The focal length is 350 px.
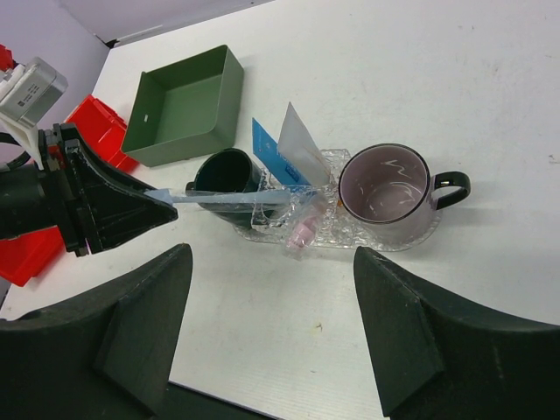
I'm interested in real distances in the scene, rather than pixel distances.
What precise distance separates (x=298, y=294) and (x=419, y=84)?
0.324 metres

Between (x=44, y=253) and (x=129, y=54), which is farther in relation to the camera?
(x=129, y=54)

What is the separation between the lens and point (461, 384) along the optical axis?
2.50 inches

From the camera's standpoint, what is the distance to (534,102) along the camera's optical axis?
1.279ft

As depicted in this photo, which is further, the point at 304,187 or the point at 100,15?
the point at 100,15

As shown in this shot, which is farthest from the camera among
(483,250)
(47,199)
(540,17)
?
(540,17)

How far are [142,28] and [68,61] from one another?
205 mm

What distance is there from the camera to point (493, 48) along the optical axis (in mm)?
435

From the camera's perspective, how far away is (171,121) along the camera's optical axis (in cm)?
67.3

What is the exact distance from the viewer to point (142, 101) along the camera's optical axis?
0.651 m

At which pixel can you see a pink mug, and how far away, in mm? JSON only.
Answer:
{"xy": [390, 193], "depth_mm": 410}

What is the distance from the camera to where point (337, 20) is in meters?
0.578

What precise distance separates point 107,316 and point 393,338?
76 mm

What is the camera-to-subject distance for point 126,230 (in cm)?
32.2

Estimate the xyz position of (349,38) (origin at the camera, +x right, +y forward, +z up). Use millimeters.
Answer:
(115, 551, 275)

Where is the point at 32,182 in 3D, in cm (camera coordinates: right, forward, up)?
(-19.4, 26.9, 2.1)

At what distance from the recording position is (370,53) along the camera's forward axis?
52.0cm

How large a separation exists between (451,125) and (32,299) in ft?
2.573

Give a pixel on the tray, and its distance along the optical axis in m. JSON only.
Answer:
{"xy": [411, 241], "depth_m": 0.385}
